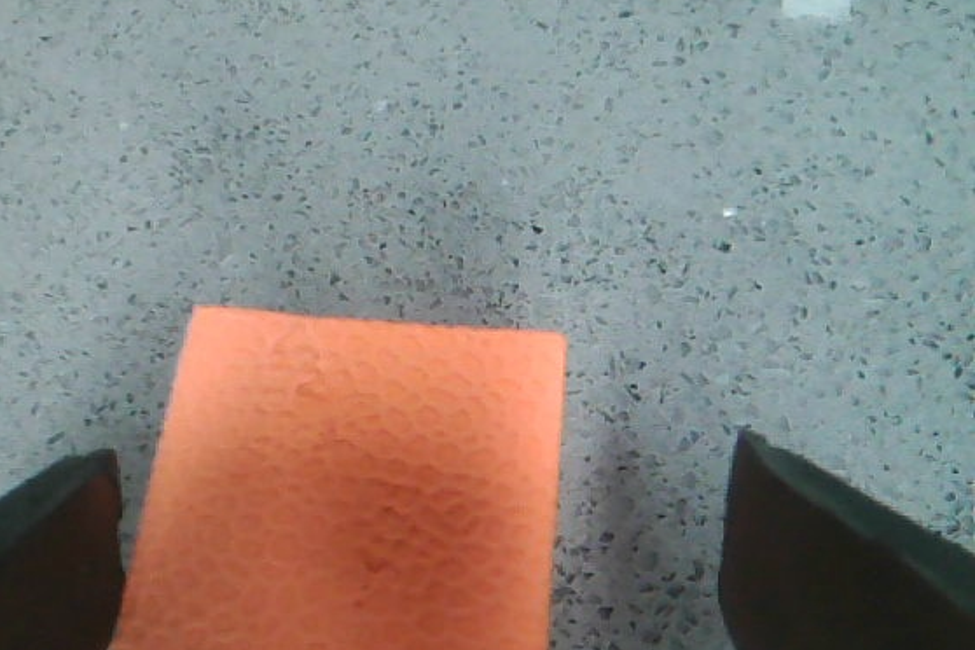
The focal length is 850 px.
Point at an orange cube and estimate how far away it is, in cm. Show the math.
Position in the image: (339, 582)
Edges: (142, 522), (551, 553)
Span in pixels = sqrt((551 - 142)^2 + (553 - 522)^2) = 410 px
Real span ≈ 5.9 cm
Distance from the camera = focal length * real span / span in pixels = 850 * 5.9 / 410 = 12.2 cm
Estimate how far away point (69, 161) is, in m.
0.23
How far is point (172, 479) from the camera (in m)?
0.13
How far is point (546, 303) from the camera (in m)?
0.20
